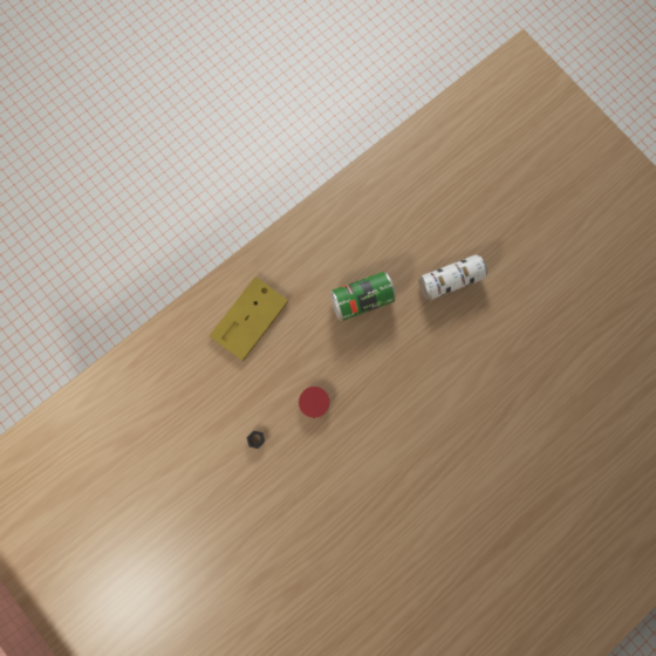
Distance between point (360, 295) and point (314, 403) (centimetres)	23.1 centimeters
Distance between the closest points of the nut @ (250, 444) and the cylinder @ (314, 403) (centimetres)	8.7 centimeters
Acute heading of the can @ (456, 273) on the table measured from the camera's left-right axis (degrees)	22 degrees
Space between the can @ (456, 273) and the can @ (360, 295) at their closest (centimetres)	6.3 centimeters
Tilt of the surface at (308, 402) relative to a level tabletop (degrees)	0 degrees
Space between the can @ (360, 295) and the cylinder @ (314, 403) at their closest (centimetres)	14.0 centimeters
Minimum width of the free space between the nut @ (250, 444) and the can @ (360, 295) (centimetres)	27.1 centimeters
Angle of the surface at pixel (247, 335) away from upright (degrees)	90 degrees
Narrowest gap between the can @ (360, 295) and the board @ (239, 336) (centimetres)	8.5 centimeters
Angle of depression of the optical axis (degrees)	81 degrees
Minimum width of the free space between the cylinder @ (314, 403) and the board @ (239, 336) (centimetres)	13.4 centimeters
